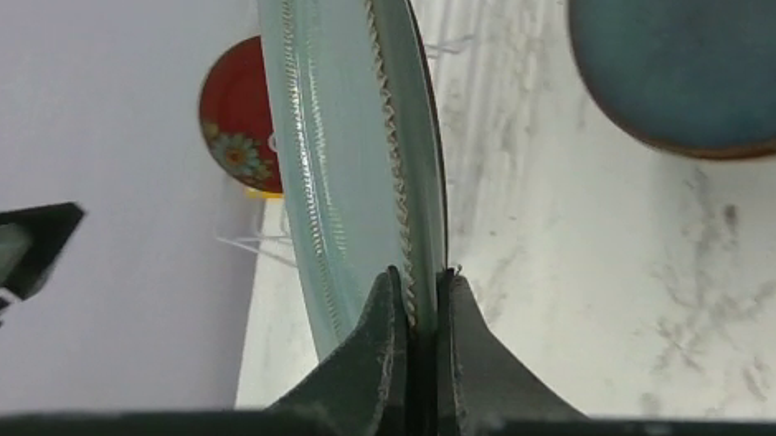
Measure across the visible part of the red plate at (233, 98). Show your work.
Physical size ~ 12.9 cm
Opposite edges: (225, 53), (245, 183)
Size in pixels = sqrt((245 - 225)**2 + (183 - 53)**2) = 132 px
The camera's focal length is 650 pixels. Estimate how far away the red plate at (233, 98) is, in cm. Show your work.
Depth = focal length * physical size / size in pixels = 650 * 12.9 / 132 = 63.5 cm
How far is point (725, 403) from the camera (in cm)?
30.4
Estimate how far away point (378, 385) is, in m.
0.09
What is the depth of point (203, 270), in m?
0.91
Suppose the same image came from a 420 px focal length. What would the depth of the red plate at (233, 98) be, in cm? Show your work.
Depth = focal length * physical size / size in pixels = 420 * 12.9 / 132 = 41.0 cm
